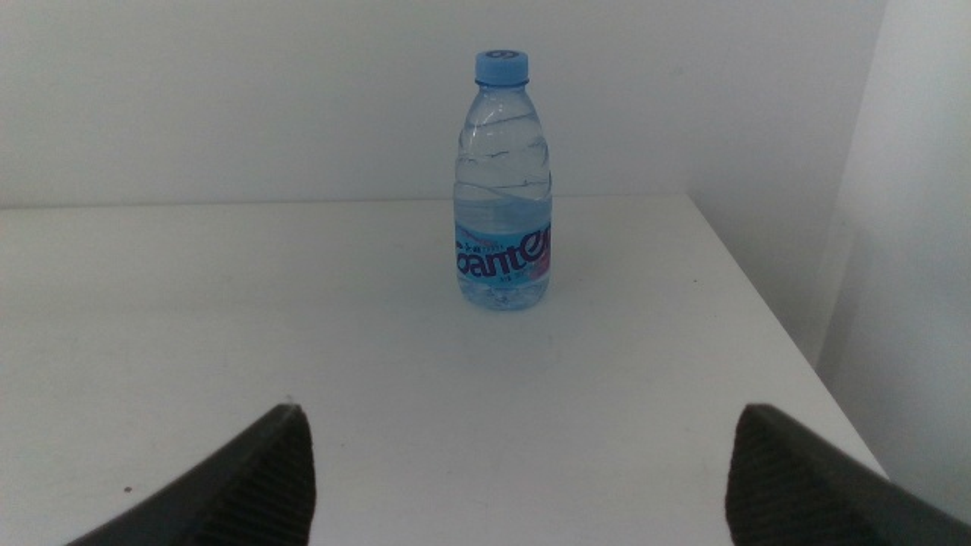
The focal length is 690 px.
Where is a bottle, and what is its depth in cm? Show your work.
Location: (504, 182)
Edge pixels: (502, 50), (502, 308)
Span in pixels = 308 - 50 = 258 px
True span ~ 16.3 cm
Depth = focal length * true span / span in pixels = 690 * 16.3 / 258 = 43.6 cm
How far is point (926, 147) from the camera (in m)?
0.514
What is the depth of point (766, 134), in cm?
61.0
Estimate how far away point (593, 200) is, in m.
0.628
